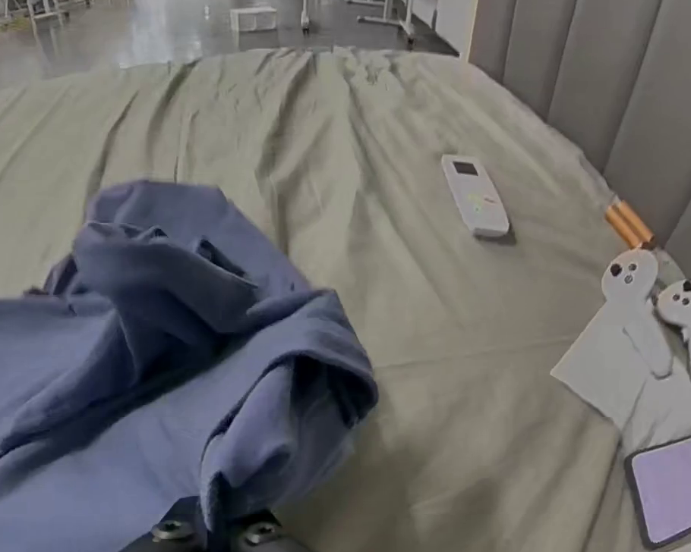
Out of the spot at <428, 13> and the spot at <105, 4>, closest to the camera is the spot at <428, 13>.
The spot at <471, 115> lies at roughly 66.8 centimetres from the camera.
The spot at <370, 459> sits 26.2 centimetres from the camera.
In this image, the depth of the spot at <133, 116> is roughly 56.0 centimetres.
The camera is separated from the spot at <260, 133> by 53.9 centimetres.
